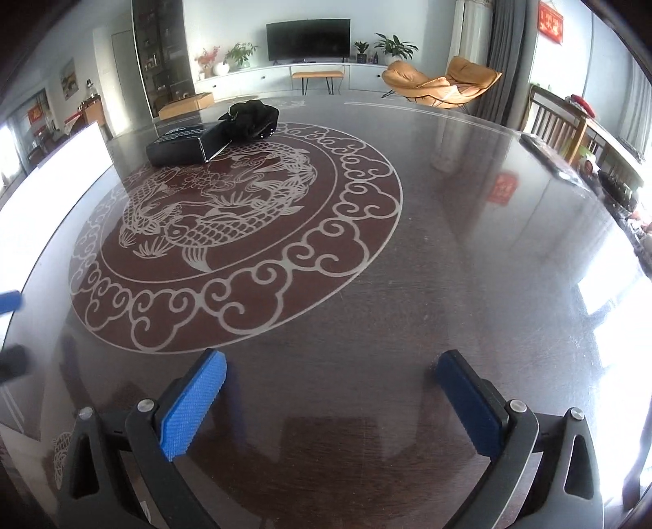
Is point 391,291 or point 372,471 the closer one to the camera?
point 372,471

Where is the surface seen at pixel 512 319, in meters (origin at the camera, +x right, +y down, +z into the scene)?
(0.104, 0.025, 0.115)

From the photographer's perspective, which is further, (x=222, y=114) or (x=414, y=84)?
(x=414, y=84)

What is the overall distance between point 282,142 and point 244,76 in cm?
291.7

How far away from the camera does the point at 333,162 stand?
8.42 inches

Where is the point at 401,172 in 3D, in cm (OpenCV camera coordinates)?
(6.4, -9.3, 20.4)

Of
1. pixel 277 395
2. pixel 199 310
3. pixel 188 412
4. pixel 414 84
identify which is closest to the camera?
pixel 188 412

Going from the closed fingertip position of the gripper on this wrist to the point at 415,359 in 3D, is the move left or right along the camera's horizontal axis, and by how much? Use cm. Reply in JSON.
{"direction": "right", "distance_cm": 3.8}

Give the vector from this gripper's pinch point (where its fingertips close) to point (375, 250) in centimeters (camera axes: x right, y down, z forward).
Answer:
(2.5, -5.2, 1.7)

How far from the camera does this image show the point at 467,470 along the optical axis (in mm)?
71

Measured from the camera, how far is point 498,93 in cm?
146.5

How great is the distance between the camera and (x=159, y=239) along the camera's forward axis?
15.5 cm

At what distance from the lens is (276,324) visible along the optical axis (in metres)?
0.117

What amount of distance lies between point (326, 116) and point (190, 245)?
27.9 centimetres

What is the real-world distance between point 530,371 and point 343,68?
2885mm

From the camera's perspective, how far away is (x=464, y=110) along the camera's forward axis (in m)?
1.847

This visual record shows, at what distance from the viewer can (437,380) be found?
0.324ft

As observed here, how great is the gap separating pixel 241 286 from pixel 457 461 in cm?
13.7

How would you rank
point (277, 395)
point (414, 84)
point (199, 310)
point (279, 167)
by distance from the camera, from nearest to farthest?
point (277, 395) < point (199, 310) < point (279, 167) < point (414, 84)

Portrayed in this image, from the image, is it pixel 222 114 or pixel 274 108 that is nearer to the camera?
pixel 274 108

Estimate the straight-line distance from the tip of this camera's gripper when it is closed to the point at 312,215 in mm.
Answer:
87

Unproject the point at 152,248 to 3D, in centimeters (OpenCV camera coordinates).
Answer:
(-13.1, -2.1, 15.0)

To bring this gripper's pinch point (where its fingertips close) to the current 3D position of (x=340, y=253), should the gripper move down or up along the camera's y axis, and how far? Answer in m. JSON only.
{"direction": "up", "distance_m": 0.050}

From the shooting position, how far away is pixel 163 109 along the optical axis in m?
1.959

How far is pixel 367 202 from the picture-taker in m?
0.175

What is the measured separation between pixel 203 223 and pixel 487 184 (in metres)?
0.259

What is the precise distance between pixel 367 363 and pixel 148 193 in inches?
10.43
